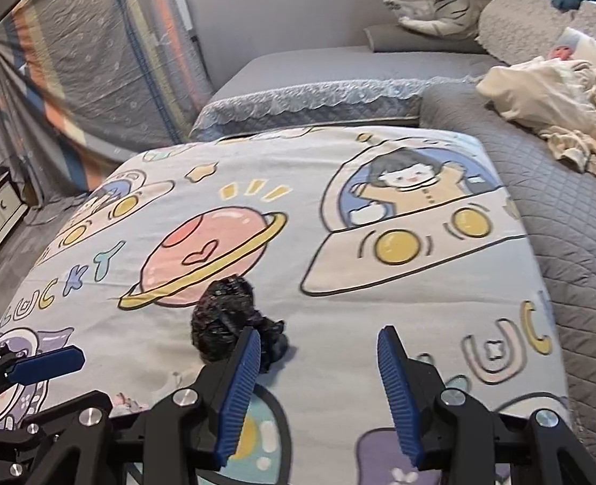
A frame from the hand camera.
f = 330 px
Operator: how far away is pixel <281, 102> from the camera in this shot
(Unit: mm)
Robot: 1239 mm
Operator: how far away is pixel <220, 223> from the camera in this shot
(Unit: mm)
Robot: 399 mm
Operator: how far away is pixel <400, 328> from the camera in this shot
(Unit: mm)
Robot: 245 mm
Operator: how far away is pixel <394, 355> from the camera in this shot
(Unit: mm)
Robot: 99 mm
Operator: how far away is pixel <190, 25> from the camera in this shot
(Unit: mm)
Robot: 1801 mm
